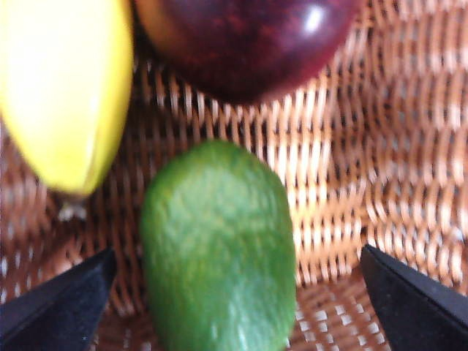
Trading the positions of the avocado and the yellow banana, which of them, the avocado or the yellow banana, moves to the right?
The yellow banana.

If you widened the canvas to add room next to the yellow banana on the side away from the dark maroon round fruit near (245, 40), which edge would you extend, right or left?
Left.

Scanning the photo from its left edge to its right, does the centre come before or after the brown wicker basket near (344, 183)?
Before.

